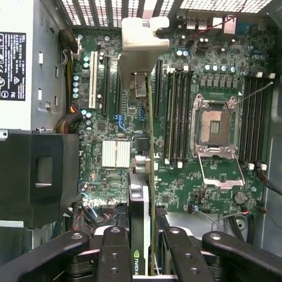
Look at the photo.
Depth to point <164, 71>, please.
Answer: 14.5 inches.
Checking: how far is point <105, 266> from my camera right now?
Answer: 2.9 inches.
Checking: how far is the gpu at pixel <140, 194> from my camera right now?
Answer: 5.4 inches.
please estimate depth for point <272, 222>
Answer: 14.6 inches.
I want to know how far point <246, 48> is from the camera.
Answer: 14.9 inches.
